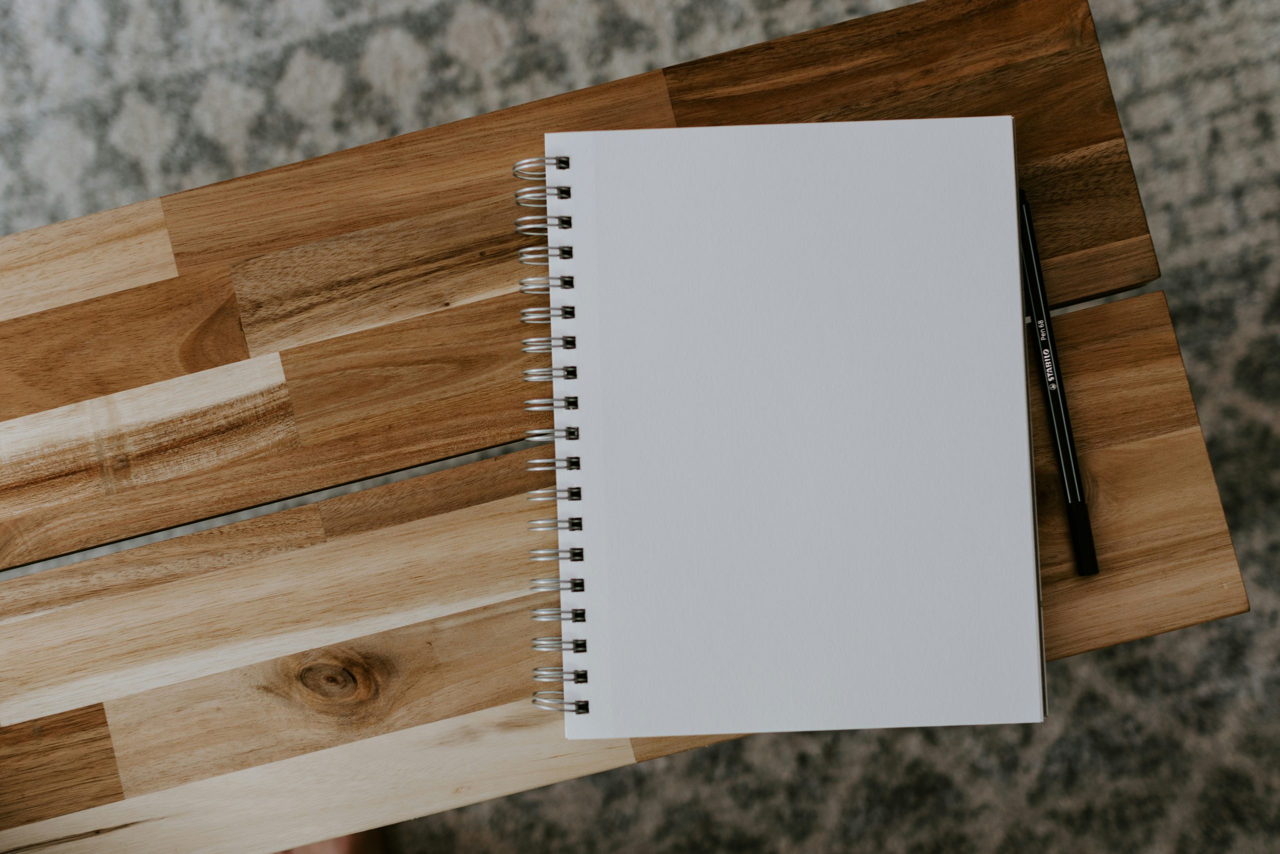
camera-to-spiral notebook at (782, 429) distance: 389 mm
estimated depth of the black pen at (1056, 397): 406 mm
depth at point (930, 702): 385 mm
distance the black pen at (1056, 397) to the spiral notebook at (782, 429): 123 mm
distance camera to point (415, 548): 414 mm
